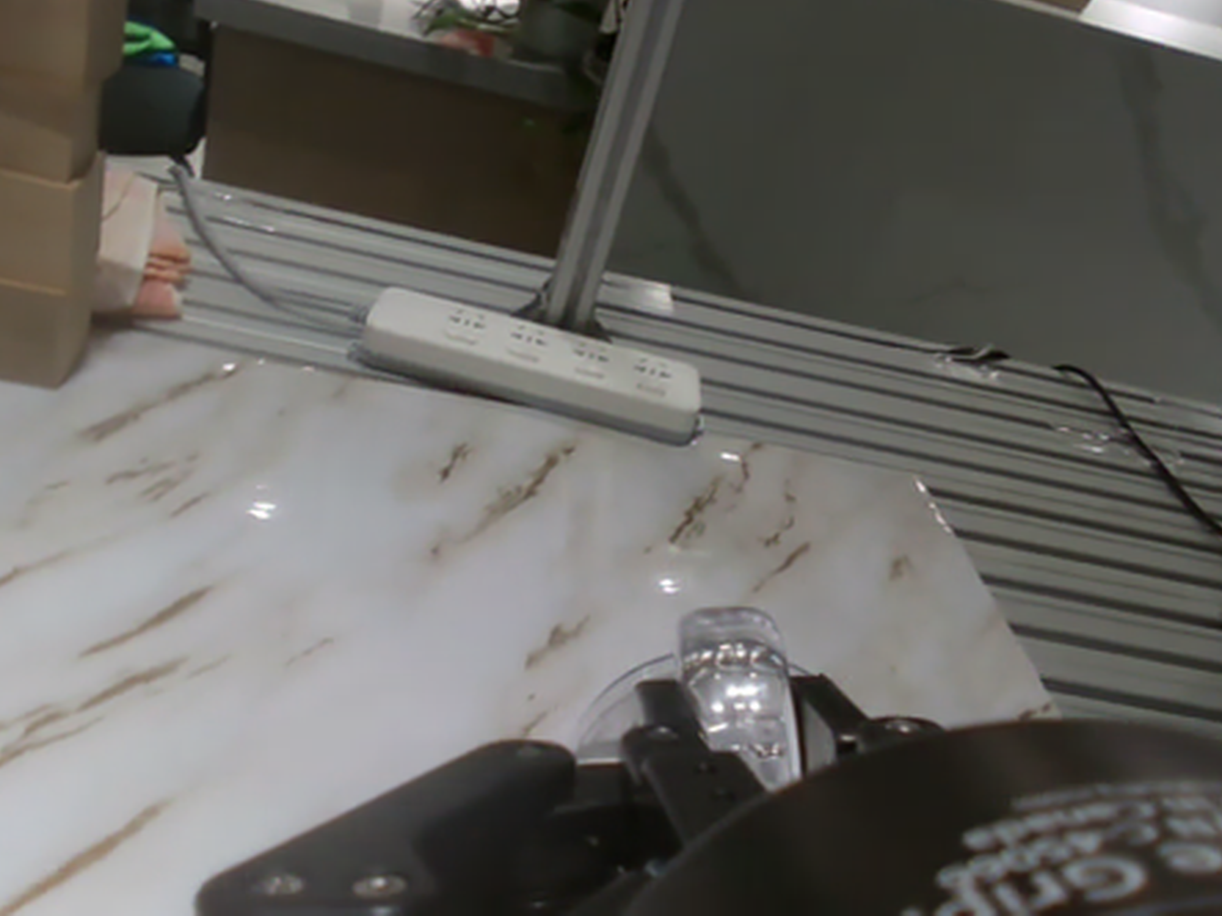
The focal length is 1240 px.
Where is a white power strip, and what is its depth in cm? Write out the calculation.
Location: (445, 340)
Opposite edges: (369, 322), (698, 406)
Size in the image = sqrt((698 - 369)^2 + (406 - 322)^2) = 340 px
Actual size: about 21.6 cm
Depth = focal length * actual size / size in the image = 1240 * 21.6 / 340 = 78.8 cm
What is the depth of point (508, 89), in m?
2.161
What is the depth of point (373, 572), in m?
0.617
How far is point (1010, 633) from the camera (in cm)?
70.8
